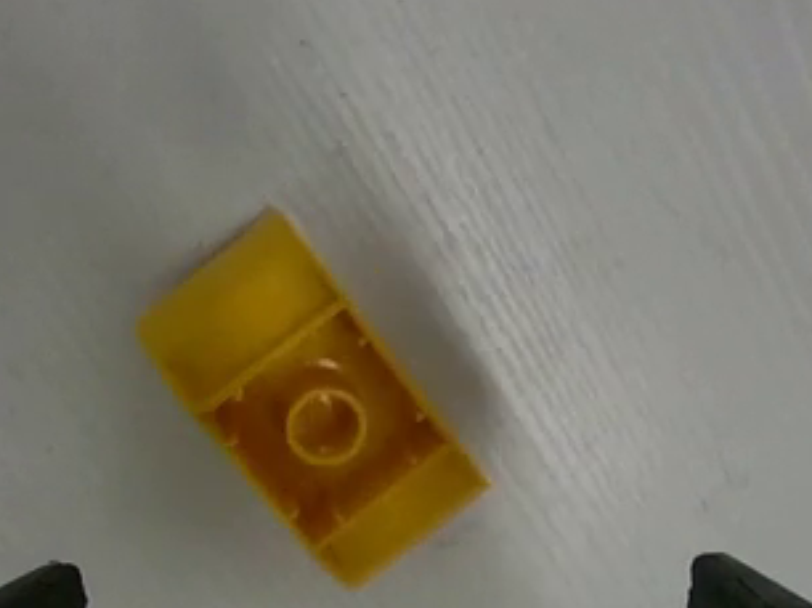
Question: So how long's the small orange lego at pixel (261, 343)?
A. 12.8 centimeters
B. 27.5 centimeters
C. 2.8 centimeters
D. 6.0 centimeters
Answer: D. 6.0 centimeters

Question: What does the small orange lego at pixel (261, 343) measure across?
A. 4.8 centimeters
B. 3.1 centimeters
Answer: B. 3.1 centimeters

